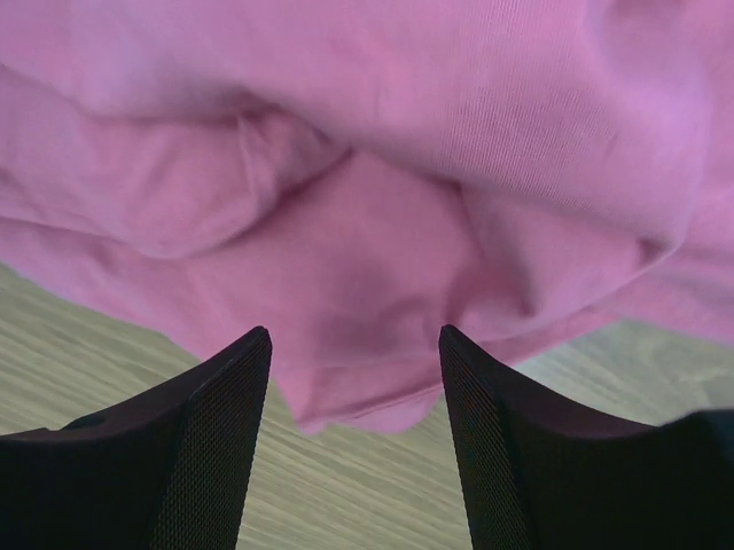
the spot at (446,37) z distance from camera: 3.9 in
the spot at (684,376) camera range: 8.7 in
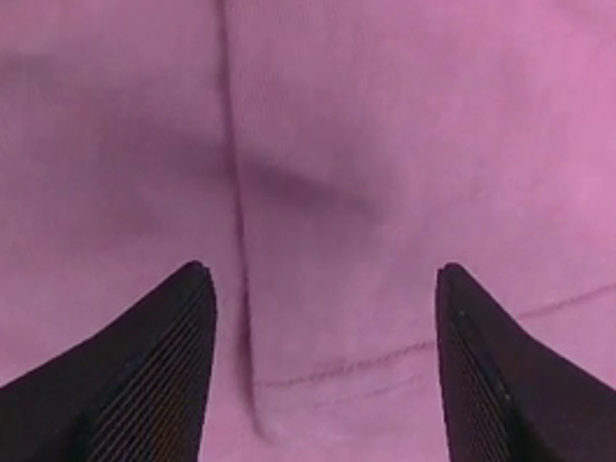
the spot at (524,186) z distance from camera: 6.8 in
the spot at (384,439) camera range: 7.8 in
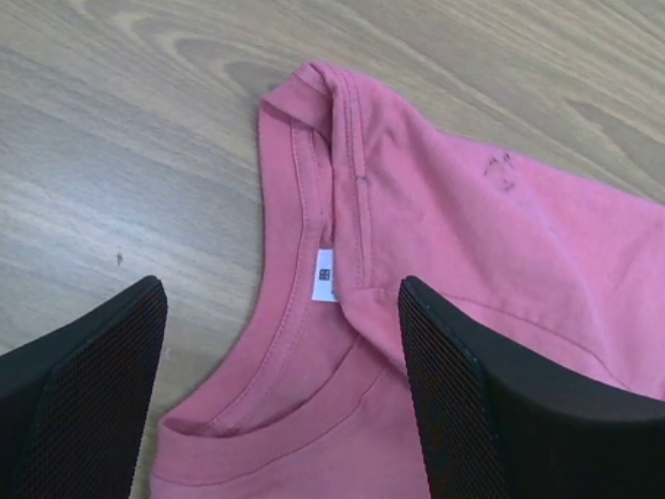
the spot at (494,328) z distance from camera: 12.1 in
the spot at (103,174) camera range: 9.9 in
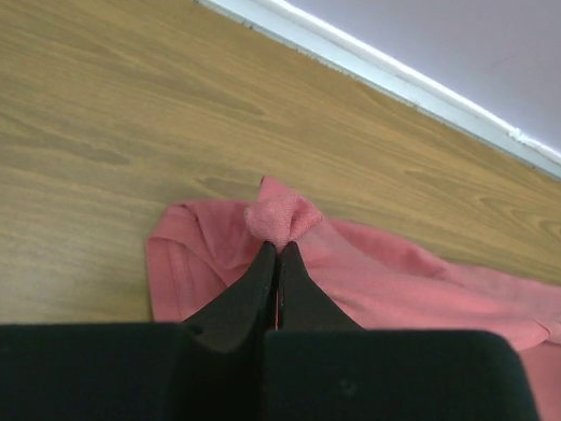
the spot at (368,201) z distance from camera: 14.8 in
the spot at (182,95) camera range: 12.7 in
